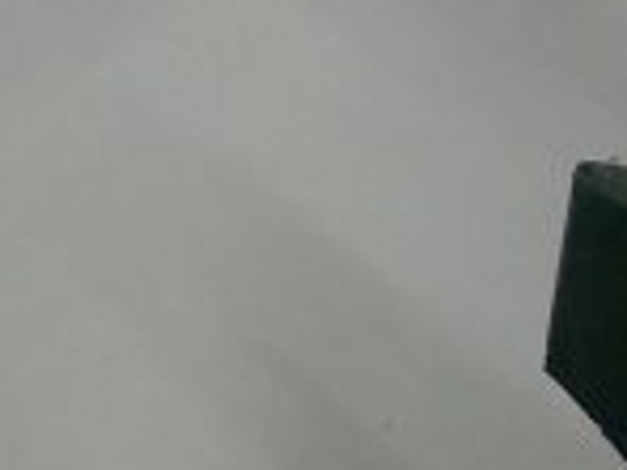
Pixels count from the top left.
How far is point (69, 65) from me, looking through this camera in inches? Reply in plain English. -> Approximately 8.6 in.
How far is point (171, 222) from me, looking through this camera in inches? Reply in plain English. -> Approximately 7.6 in.
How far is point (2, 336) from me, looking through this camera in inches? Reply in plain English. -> Approximately 7.1 in.
